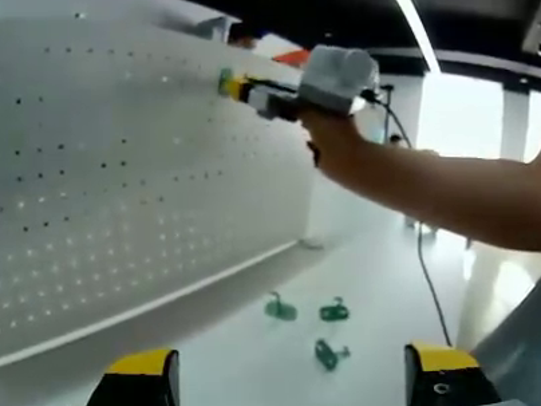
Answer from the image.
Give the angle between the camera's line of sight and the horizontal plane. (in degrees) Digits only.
15
